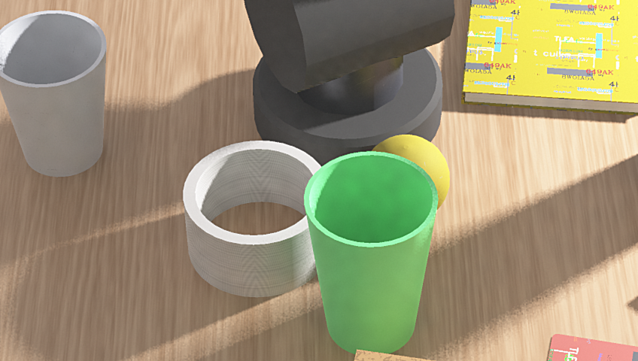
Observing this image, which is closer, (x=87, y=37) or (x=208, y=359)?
(x=208, y=359)

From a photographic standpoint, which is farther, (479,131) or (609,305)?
(479,131)

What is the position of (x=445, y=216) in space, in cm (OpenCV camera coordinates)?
(8.2, 2.3, 121.9)

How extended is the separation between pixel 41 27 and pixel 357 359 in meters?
0.348

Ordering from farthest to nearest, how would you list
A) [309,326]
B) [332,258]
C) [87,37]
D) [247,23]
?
1. [247,23]
2. [87,37]
3. [309,326]
4. [332,258]

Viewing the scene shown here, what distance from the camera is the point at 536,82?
4.237 ft

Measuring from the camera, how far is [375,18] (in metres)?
1.173

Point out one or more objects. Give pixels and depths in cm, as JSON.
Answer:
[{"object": "cup", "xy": [61, 109], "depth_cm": 119.9}]

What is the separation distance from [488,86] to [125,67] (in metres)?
0.257

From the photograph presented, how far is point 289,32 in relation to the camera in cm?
117.6

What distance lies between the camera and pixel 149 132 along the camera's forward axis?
50.41 inches

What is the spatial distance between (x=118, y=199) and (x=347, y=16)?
201 millimetres

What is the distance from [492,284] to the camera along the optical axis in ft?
3.858

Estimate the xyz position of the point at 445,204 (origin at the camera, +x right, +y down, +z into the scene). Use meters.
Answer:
(0.083, 0.016, 1.226)

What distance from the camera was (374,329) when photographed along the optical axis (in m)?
1.114

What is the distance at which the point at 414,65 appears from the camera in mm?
1272

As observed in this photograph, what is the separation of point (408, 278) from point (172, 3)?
38.1cm

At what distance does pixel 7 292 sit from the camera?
1.179 metres
